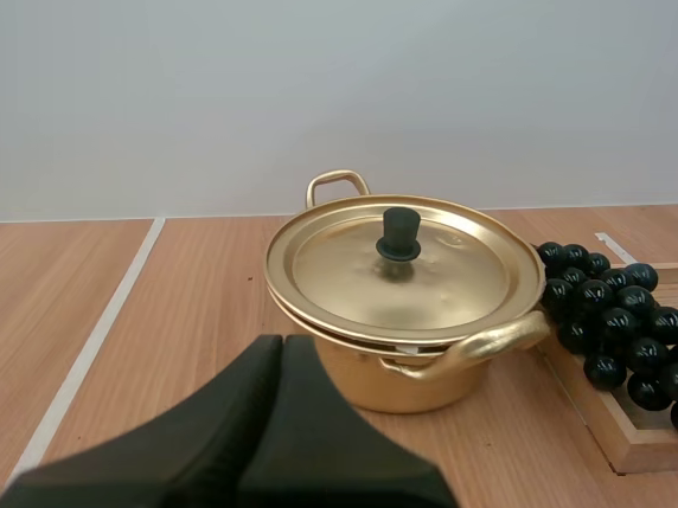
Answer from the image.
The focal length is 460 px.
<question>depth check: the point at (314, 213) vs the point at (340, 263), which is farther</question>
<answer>point at (314, 213)</answer>
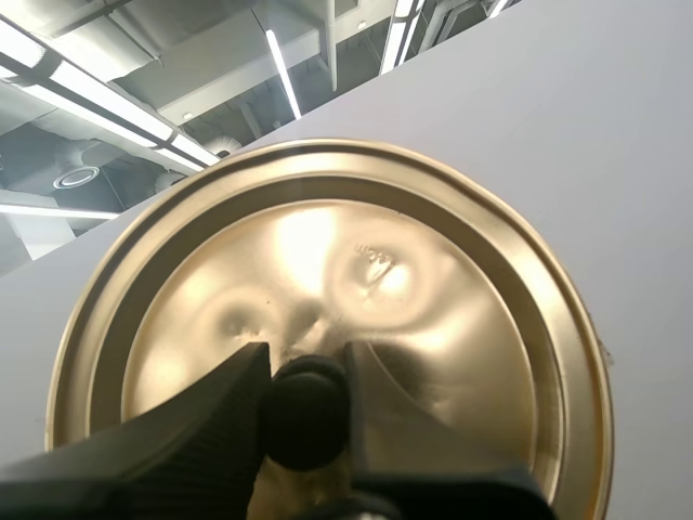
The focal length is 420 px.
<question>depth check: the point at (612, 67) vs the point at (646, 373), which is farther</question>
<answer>point at (612, 67)</answer>
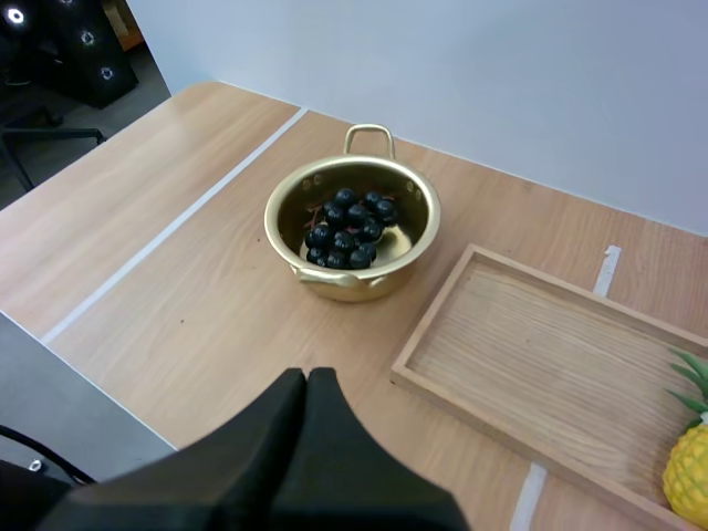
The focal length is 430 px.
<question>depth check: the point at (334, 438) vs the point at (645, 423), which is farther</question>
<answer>point at (645, 423)</answer>
